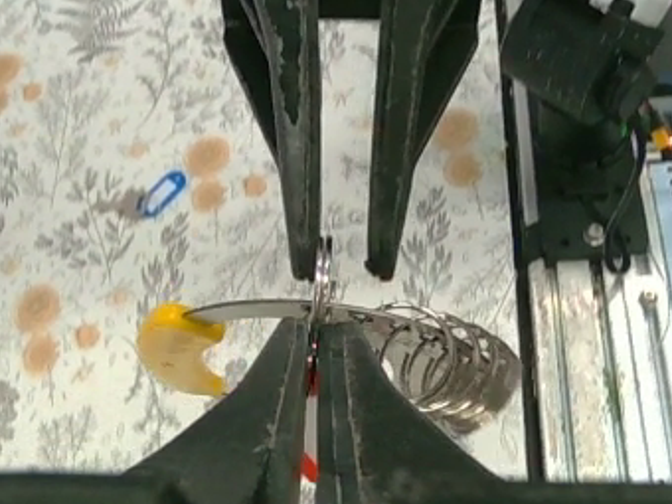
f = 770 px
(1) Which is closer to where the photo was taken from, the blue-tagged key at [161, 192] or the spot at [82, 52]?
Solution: The blue-tagged key at [161, 192].
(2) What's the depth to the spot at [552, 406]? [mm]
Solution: 488 mm.
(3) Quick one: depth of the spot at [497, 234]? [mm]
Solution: 554 mm.
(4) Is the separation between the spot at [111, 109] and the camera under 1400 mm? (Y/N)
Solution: Y.
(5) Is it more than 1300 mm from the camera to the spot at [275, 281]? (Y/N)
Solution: N.
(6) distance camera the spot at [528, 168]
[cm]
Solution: 56.9 cm.
